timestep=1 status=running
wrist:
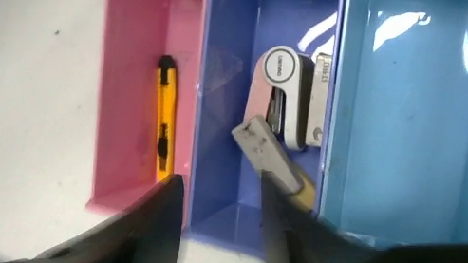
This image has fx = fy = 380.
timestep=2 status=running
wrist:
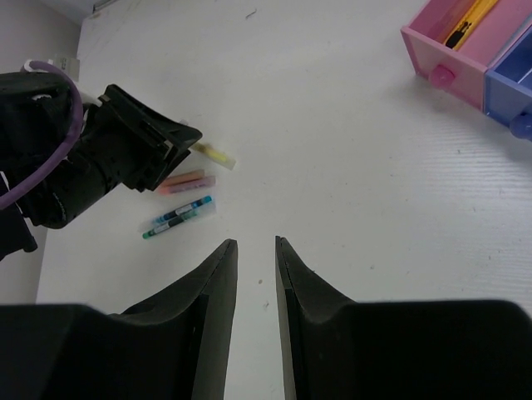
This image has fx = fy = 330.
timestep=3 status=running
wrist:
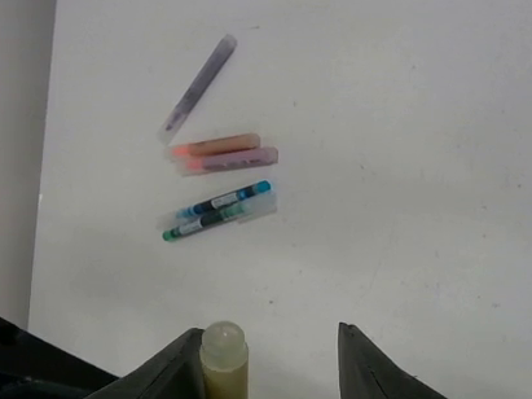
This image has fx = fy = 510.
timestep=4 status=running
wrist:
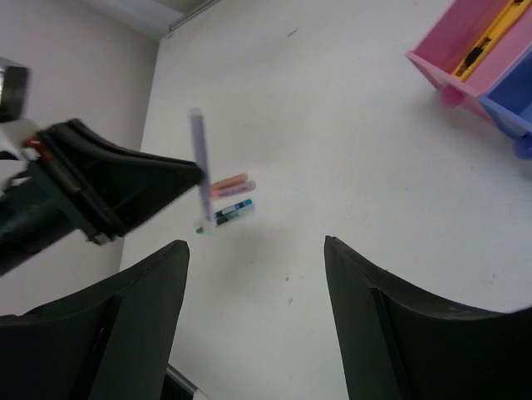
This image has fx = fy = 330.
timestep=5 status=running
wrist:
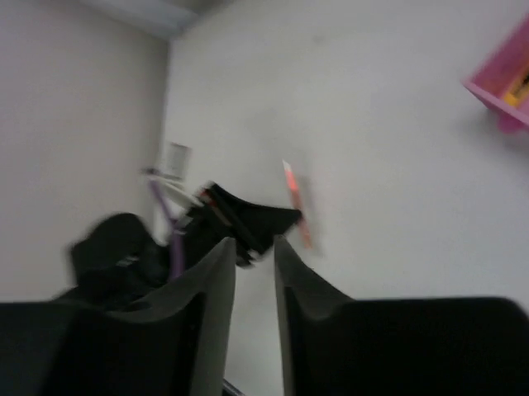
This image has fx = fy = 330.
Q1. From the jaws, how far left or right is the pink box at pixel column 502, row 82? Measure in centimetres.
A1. Right: 21.1 cm

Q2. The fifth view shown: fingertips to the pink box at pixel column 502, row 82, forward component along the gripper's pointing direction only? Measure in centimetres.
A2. 17.5 cm

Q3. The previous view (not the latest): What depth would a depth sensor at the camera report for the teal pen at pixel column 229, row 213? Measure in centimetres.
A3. 51.0 cm

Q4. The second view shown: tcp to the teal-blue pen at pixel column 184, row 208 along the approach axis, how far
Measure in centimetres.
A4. 20.3 cm

